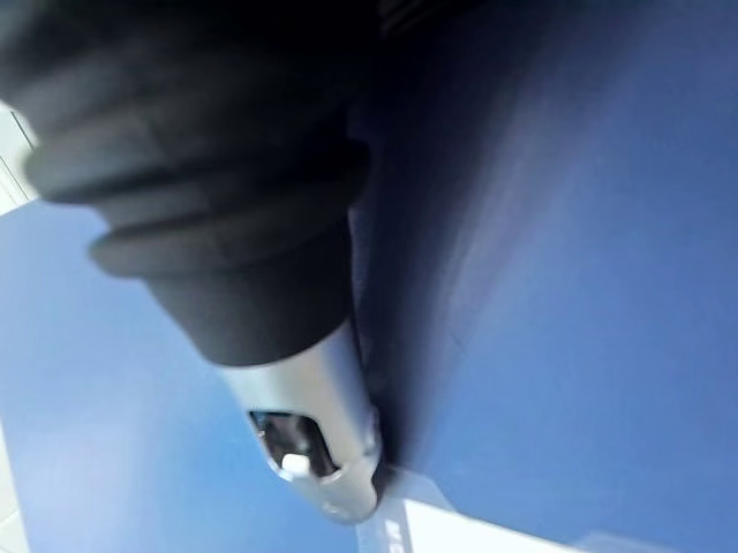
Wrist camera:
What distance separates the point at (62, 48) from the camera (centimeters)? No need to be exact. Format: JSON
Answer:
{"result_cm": 5}
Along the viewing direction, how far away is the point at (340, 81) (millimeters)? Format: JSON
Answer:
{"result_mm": 60}
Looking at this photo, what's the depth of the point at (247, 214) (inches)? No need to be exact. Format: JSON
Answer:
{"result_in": 3}
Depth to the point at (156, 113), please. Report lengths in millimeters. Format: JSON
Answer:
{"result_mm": 58}
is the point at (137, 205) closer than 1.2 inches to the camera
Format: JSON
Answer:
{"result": false}
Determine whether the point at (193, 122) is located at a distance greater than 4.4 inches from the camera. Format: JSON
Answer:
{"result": false}
